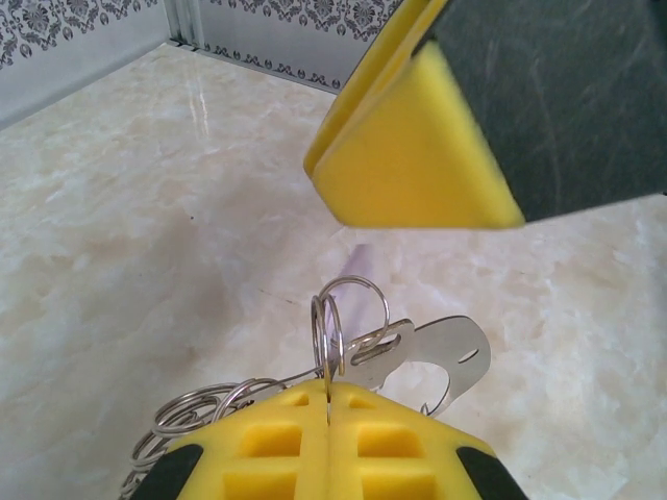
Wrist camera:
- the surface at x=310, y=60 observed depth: 619 mm.
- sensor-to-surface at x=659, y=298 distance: 343 mm.
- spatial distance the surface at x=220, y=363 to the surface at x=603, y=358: 281 mm.
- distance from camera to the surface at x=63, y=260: 330 mm.
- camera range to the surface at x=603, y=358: 302 mm.
